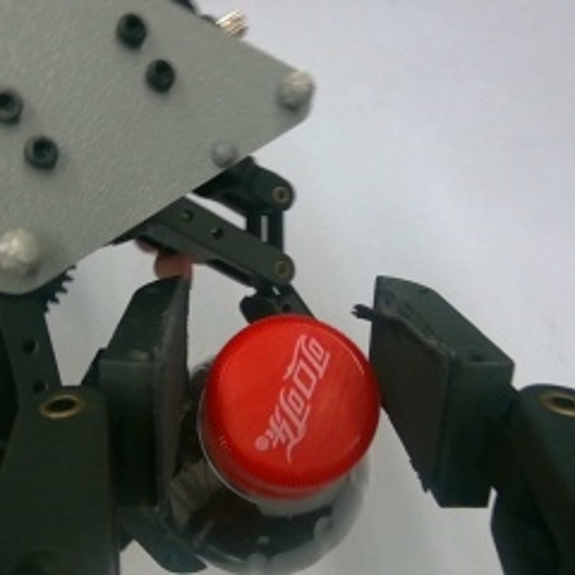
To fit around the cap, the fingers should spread 1.3 inches.
